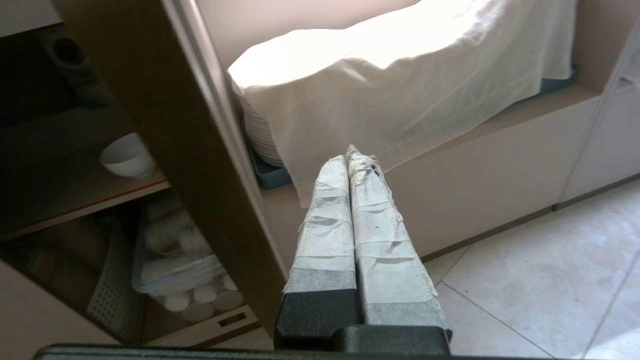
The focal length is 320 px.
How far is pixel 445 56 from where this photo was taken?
63.3 centimetres

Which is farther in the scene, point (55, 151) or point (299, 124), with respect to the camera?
point (55, 151)

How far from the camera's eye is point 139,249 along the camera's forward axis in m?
0.79

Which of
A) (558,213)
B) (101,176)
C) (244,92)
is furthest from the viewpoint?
(558,213)

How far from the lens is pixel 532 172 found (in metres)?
0.85

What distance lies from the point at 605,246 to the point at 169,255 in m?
1.19

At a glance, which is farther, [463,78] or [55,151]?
[55,151]

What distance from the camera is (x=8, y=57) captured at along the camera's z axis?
0.70m

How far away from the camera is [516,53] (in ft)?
2.21

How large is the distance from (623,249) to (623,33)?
0.59 metres

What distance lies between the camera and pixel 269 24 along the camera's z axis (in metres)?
0.76

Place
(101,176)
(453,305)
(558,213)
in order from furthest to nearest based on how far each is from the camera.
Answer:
(558,213) > (453,305) > (101,176)

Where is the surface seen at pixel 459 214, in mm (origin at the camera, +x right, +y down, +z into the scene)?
(370, 87, 871)

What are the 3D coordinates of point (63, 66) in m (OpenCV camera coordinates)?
(-0.570, -0.256, 0.700)

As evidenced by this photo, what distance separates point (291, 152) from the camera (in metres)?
0.65

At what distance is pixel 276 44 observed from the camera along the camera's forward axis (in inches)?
28.36

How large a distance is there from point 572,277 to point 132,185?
1120 mm

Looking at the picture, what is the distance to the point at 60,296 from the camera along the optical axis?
60.8cm

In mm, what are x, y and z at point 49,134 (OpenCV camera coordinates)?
(-655, -115, 761)

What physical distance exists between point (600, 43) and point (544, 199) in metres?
0.44

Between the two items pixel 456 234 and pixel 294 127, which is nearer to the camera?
pixel 294 127

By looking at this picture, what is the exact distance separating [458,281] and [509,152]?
1.276 feet

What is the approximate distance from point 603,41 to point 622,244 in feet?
1.90
